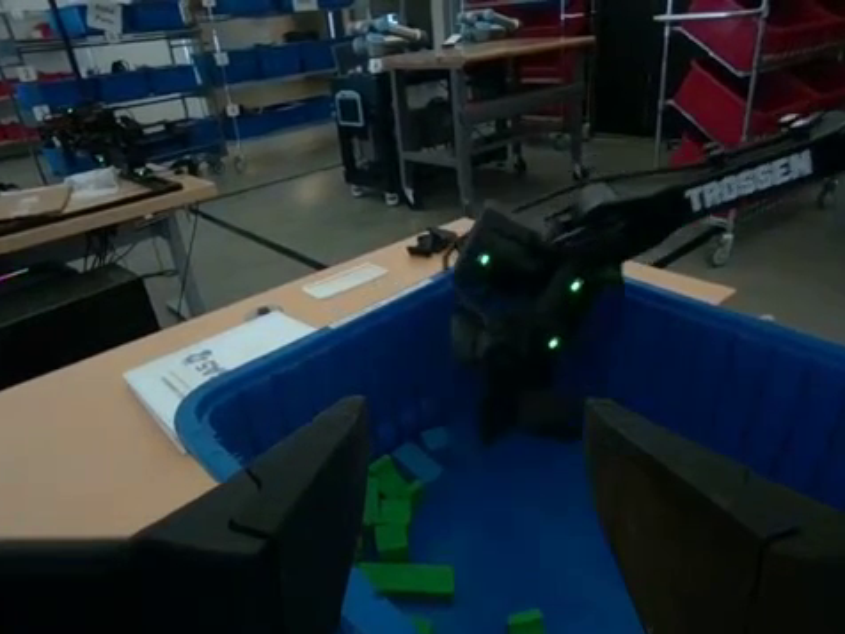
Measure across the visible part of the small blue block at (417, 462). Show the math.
Actual size ≈ 5.6 cm
Edges: (399, 446), (435, 478)
Size in the image = √((435 - 399)² + (478 - 446)²) = 48 px
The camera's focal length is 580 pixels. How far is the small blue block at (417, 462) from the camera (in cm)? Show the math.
Depth = focal length · actual size / size in the image = 580 · 5.6 / 48 = 67.7 cm
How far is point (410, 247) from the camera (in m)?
1.373
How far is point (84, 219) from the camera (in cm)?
209.3
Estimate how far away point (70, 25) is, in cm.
485.0
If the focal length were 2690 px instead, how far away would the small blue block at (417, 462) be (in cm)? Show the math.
Depth = focal length · actual size / size in the image = 2690 · 5.6 / 48 = 313.8 cm
